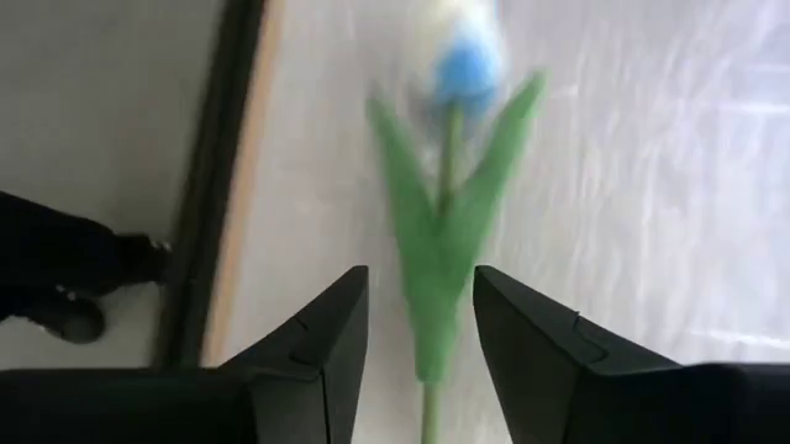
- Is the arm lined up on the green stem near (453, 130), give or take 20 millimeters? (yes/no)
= No
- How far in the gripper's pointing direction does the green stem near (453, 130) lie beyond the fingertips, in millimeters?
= 56
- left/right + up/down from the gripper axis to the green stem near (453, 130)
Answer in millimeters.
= right: 12, up: 34
